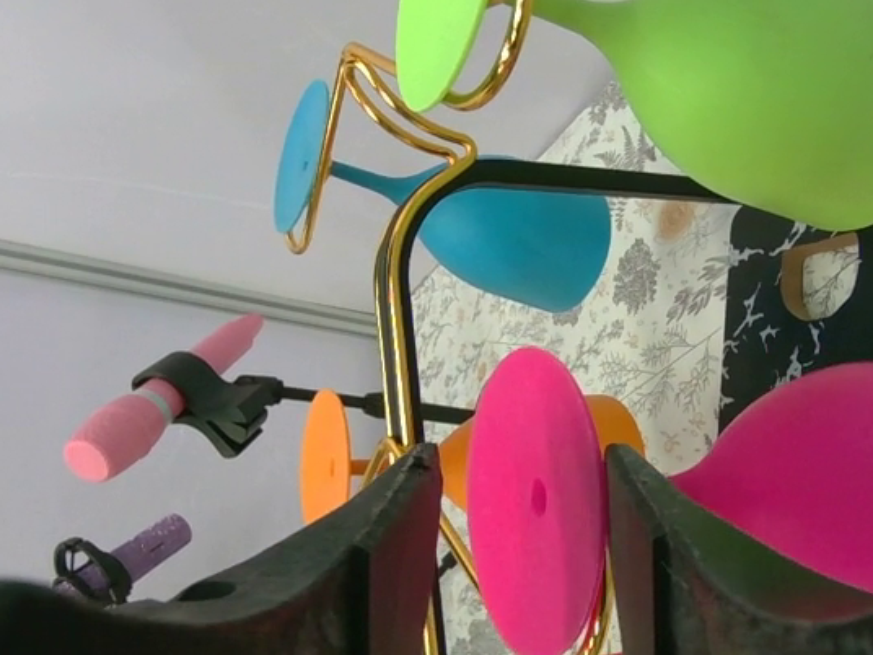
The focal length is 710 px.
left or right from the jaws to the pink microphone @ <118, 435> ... Left.
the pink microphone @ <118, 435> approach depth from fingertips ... 7.4 in.
